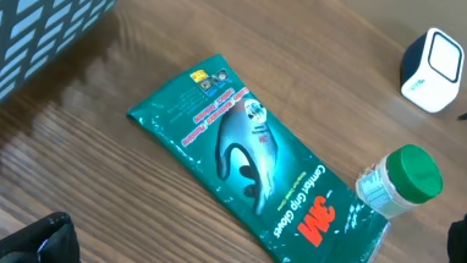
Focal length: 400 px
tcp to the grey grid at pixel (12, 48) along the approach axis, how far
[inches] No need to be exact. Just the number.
7
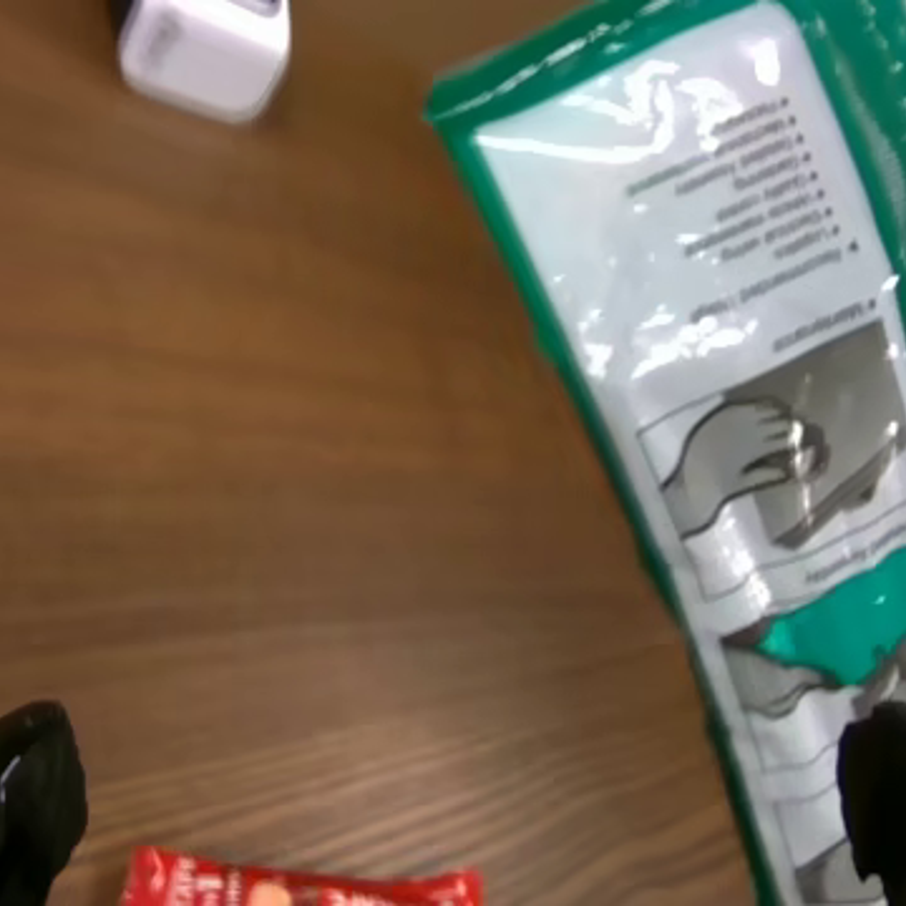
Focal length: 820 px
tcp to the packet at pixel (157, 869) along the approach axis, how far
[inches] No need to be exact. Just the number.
4
